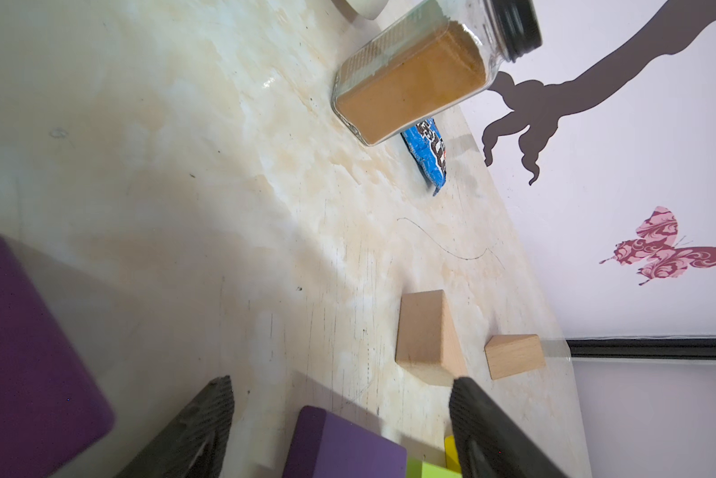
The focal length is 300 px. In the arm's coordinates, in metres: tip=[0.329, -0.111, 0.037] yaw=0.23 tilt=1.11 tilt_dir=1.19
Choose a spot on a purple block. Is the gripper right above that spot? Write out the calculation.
Purple block: at (340, 458)
Going straight down, the gripper lands at: (272, 388)
Offset right in the image ≈ 0.022 m
Offset up in the image ≈ -0.024 m
Image right, in the arm's axes = (cos(yaw), sin(yaw)) = (cos(0.23), sin(0.23)) = (0.974, 0.228)
Image up, in the arm's axes = (-sin(yaw), cos(yaw)) = (-0.228, 0.974)
Move = offset right × image right + offset up × image up = 0.022 × (0.974, 0.228) + (-0.024) × (-0.228, 0.974) = (0.027, -0.018) m
New position = tip + move = (0.329, -0.111) + (0.027, -0.018) = (0.356, -0.129) m
Length of the move = √(0.027² + (-0.018)²) = 0.032 m
Lined up (within 0.02 m)? 0.032 ≥ 0.02, so no
